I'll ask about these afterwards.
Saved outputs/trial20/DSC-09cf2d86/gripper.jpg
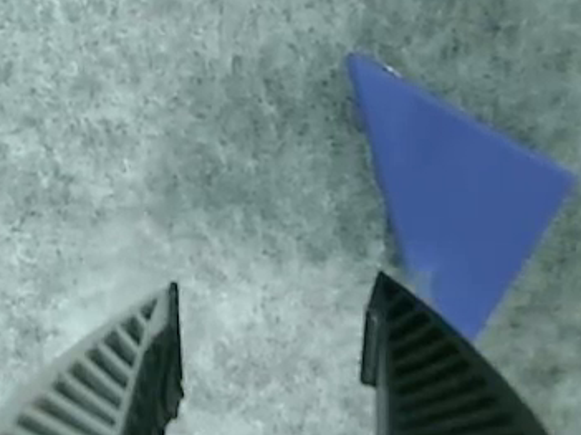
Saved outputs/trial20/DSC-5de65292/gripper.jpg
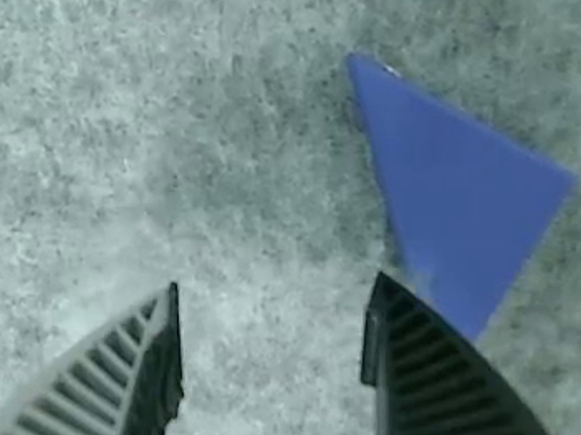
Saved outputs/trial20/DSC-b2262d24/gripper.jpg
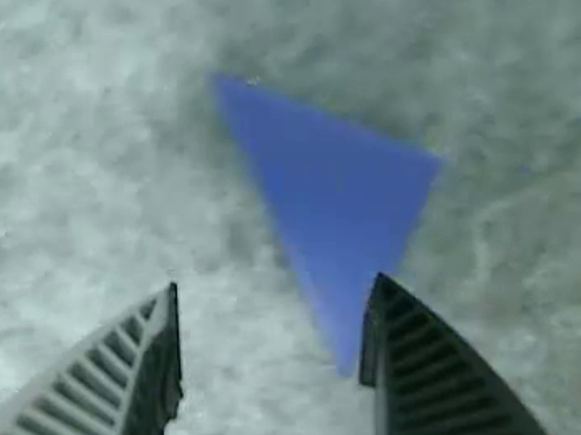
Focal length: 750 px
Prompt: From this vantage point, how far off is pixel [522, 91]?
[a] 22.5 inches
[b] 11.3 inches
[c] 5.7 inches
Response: [c]

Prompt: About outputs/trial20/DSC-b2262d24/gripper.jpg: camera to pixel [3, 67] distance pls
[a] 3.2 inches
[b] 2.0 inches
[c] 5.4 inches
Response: [c]

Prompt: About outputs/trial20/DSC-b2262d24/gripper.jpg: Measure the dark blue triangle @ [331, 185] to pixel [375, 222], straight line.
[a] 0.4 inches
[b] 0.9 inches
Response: [a]

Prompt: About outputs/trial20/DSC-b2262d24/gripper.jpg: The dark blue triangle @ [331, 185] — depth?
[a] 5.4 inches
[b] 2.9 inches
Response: [a]

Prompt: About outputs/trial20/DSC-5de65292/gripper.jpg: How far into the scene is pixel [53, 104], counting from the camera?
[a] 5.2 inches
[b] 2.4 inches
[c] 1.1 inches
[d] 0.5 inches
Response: [a]

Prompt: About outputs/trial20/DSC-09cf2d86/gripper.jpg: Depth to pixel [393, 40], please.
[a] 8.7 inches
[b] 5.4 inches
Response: [b]

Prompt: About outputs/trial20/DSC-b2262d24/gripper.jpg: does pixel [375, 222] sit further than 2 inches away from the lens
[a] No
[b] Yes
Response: [b]

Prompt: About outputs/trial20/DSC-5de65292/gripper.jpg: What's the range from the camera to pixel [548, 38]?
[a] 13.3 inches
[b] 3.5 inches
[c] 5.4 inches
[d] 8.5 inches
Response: [c]

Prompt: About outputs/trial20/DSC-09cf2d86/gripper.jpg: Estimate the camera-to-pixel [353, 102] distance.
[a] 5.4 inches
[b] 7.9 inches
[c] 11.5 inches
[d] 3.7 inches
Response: [a]

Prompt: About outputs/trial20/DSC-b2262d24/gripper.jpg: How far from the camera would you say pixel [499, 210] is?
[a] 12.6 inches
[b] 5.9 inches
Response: [b]

